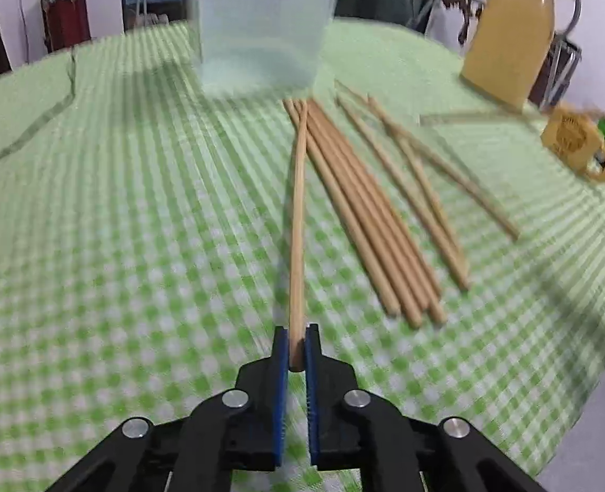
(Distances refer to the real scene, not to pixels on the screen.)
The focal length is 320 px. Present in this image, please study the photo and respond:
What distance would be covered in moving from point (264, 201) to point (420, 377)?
0.140m

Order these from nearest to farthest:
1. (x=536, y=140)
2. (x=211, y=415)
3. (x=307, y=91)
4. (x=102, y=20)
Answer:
1. (x=211, y=415)
2. (x=307, y=91)
3. (x=536, y=140)
4. (x=102, y=20)

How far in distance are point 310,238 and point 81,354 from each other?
144mm

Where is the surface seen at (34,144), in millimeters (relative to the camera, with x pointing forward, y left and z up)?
(222, 259, 102)

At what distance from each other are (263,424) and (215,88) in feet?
1.028

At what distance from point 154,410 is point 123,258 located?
0.088m

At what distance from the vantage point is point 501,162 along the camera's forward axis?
0.304 metres

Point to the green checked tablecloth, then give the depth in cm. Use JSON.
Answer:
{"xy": [87, 227], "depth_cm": 17.3}

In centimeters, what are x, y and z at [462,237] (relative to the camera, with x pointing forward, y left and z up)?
(21.5, -11.7, 0.7)

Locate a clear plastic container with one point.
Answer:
[264,11]

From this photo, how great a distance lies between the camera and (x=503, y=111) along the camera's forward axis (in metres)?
0.431

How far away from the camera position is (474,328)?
16.8cm

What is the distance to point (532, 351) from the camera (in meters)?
0.162

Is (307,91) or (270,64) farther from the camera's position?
(307,91)

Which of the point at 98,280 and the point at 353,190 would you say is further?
the point at 353,190

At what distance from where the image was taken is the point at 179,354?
0.451 feet

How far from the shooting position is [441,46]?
660 millimetres

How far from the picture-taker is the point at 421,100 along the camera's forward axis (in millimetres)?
364

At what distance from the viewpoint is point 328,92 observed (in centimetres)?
32.9
